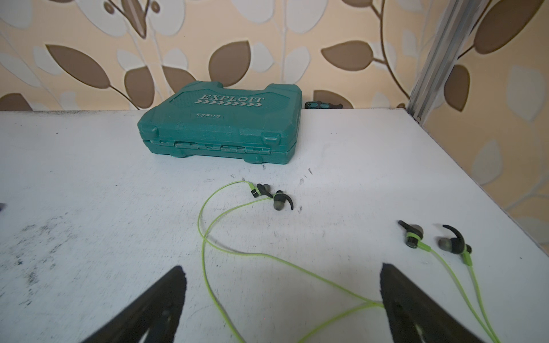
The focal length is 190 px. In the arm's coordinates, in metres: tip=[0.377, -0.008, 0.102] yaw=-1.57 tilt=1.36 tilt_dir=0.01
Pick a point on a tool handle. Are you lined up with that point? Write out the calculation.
Tool handle: at (323, 105)
Going straight down, the gripper lands at: (282, 334)
Error right in the picture ≈ 0.097 m
Error up in the picture ≈ 0.394 m
Picture right, in the arm's axes = (cos(yaw), sin(yaw)) = (cos(-1.57), sin(-1.57)) = (0.001, -1.000)
Picture up, in the arm's axes = (-sin(yaw), cos(yaw)) = (1.000, 0.001)
Move = error right × picture right + error up × picture up = 0.097 × (0.001, -1.000) + 0.394 × (1.000, 0.001) = (0.394, -0.097) m
Target = tip + move = (0.377, -0.008) + (0.394, -0.097) = (0.771, -0.105) m
Length of the move = √(0.394² + (-0.097)²) = 0.406 m
Lined up (within 0.02 m)? 0.406 ≥ 0.02, so no
